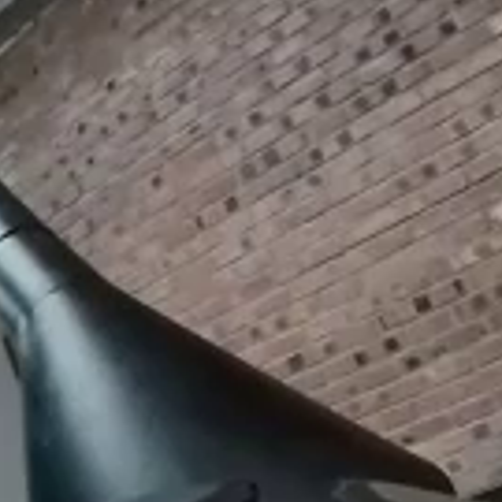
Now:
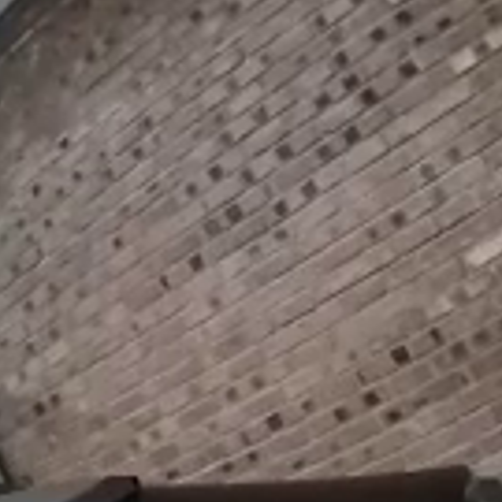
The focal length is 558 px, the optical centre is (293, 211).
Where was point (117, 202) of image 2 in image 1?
[158, 143]
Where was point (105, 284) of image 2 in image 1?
[142, 222]
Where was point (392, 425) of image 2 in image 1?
[410, 372]
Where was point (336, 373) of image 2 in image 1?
[359, 318]
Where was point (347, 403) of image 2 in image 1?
[367, 348]
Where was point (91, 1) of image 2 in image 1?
out of view
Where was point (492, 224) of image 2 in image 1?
out of view
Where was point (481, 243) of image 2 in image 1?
out of view
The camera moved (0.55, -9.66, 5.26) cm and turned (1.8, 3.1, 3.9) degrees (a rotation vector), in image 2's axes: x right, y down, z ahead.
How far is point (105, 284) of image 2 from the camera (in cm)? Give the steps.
Same point in image 1: (142, 222)
Lens distortion: too large to triangulate
Depth ≈ 157.1 cm
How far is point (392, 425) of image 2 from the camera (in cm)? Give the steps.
Same point in image 1: (410, 372)
Lens distortion: too large to triangulate
Depth ≈ 132.5 cm
